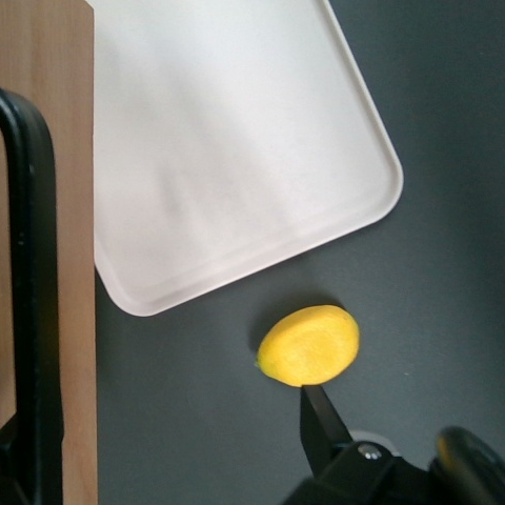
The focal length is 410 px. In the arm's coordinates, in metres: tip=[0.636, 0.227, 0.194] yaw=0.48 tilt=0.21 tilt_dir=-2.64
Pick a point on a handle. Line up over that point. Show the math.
Handle: at (34, 283)
Where the gripper would land: (242, 280)
Error right in the picture: about -0.023 m
Error up in the picture: about 0.053 m
Picture right, in the arm's axes = (cos(yaw), sin(yaw)) = (cos(0.48), sin(0.48)) = (0.887, 0.462)
Picture up, in the arm's axes = (-sin(yaw), cos(yaw)) = (-0.462, 0.887)
Move = error right * picture right + error up * picture up = -0.023 * (0.887, 0.462) + 0.053 * (-0.462, 0.887) = (-0.045, 0.036) m
Target = tip + move = (0.636, 0.227) + (-0.045, 0.036) = (0.591, 0.263) m
Length of the move = sqrt((-0.045)^2 + 0.036^2) = 0.058 m
Lined up before moving (within 0.02 m)? 0.058 >= 0.02, so no
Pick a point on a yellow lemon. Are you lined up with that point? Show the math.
Yellow lemon: at (308, 344)
Where the gripper would land: (242, 280)
Error right in the picture: about 0.056 m
Error up in the picture: about -0.043 m
Picture right, in the arm's axes = (cos(yaw), sin(yaw)) = (cos(0.48), sin(0.48)) = (0.887, 0.462)
Picture up, in the arm's axes = (-sin(yaw), cos(yaw)) = (-0.462, 0.887)
Move = error right * picture right + error up * picture up = 0.056 * (0.887, 0.462) + (-0.043) * (-0.462, 0.887) = (0.070, -0.012) m
Target = tip + move = (0.636, 0.227) + (0.070, -0.012) = (0.706, 0.215) m
Length of the move = sqrt(0.070^2 + (-0.012)^2) = 0.071 m
Lined up (within 0.02 m)? 0.071 >= 0.02, so no
